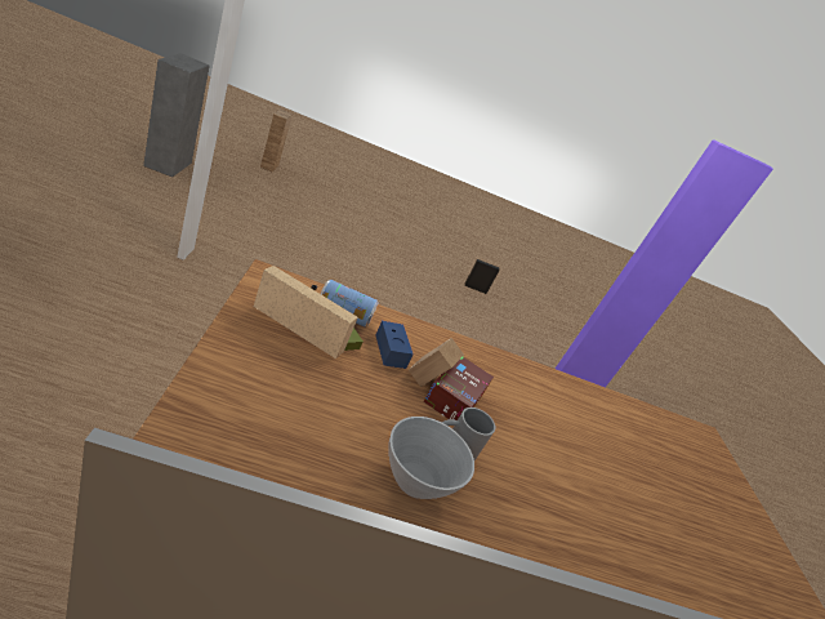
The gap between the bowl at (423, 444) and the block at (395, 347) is 0.214 metres.
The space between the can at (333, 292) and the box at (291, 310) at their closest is 0.069 metres.
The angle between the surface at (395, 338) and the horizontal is 3 degrees.
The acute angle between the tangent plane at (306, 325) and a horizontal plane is 90 degrees.
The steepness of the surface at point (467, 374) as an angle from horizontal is 0 degrees.
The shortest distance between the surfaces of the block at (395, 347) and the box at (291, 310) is 0.085 metres.
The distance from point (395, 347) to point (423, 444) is 0.246 metres.
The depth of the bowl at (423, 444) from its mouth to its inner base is 0.073 metres.
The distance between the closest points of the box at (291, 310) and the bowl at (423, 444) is 0.229 metres.
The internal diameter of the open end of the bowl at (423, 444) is 0.140 metres.
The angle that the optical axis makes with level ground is 30 degrees.
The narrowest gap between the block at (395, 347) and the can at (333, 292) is 0.023 metres.
